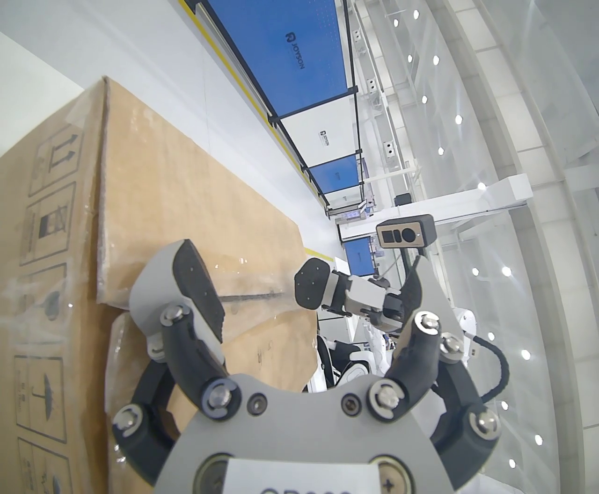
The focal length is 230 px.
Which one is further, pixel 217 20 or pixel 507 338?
pixel 507 338

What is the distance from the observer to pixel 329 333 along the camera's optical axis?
287.5 cm

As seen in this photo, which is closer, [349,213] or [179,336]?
[179,336]

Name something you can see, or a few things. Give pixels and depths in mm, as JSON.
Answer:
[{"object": "box", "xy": [154, 196], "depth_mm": 114}]

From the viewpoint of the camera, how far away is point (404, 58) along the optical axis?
775.3 centimetres

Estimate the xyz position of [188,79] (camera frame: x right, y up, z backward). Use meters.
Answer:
(-0.778, 1.119, -1.423)

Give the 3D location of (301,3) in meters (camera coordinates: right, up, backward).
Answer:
(-0.038, 1.961, -1.668)

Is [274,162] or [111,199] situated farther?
[274,162]

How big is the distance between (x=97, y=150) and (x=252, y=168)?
2.249 meters

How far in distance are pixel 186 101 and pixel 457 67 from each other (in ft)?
31.475

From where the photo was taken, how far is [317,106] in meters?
2.781

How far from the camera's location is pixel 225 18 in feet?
5.582

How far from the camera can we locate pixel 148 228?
106 millimetres

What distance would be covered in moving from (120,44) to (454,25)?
33.179ft

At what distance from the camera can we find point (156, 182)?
11.6 centimetres

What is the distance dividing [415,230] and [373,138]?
29.056ft

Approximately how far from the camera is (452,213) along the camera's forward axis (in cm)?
647.2

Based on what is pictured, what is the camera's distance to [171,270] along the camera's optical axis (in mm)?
83
